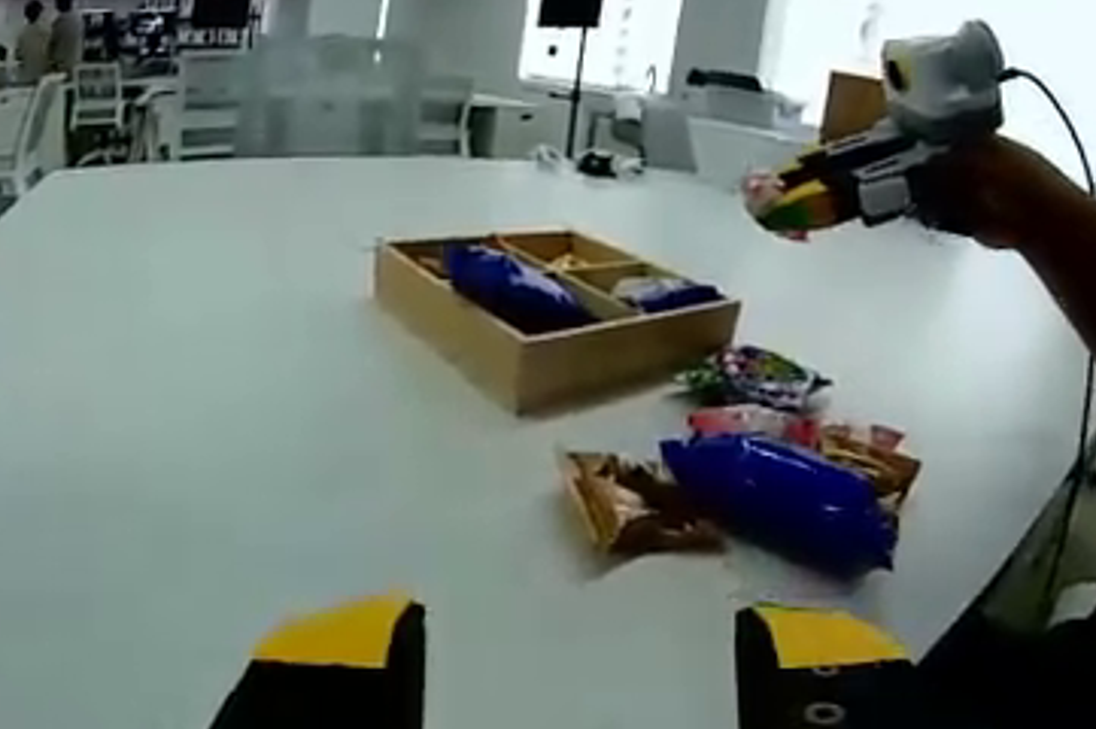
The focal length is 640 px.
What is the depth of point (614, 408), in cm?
38.4
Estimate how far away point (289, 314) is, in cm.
44.2
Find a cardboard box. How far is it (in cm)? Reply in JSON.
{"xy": [529, 372], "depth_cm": 35.5}
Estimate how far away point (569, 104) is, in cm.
386.0
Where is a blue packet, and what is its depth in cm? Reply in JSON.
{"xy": [772, 493], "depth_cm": 26.2}
